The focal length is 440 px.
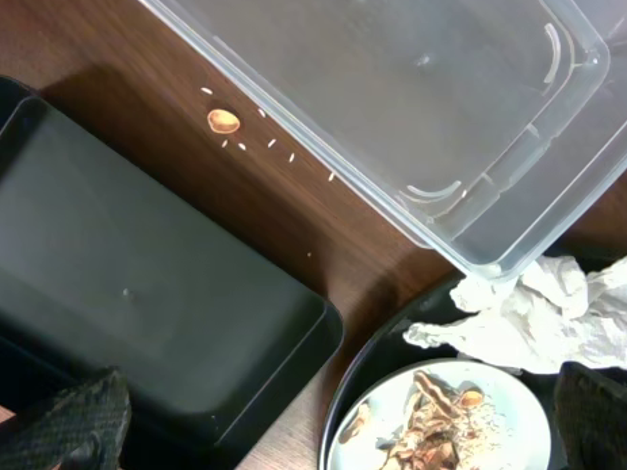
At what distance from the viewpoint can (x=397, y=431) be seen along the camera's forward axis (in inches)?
13.90

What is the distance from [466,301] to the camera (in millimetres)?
317

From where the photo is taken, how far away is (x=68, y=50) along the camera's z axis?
0.955ft

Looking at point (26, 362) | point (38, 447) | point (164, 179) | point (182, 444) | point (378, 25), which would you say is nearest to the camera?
point (38, 447)

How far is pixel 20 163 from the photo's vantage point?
1.000 feet

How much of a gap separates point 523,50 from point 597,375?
0.281 metres

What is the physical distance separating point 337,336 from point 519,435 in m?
0.181

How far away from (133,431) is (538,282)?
12.73 inches

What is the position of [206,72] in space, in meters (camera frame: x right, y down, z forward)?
(-0.070, -0.107, 0.295)

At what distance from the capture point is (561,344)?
30.4 cm

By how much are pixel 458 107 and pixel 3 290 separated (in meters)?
0.348

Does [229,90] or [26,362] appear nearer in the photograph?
[229,90]

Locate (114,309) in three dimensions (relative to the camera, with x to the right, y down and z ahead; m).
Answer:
(-0.145, 0.055, 0.333)

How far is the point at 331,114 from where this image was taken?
0.986ft

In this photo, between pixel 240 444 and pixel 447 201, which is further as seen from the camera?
pixel 240 444

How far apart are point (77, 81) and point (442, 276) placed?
28.8 cm

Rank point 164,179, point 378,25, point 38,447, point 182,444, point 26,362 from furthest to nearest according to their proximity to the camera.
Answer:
point 182,444
point 26,362
point 164,179
point 378,25
point 38,447

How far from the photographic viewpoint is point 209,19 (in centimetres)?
28.5

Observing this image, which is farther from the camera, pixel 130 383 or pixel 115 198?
pixel 130 383

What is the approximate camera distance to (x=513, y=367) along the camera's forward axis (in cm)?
33.9

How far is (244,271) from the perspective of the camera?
0.329 m

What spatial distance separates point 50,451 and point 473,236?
10.81 inches

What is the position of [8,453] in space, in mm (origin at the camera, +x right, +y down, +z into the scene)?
(-44, 31, 66)
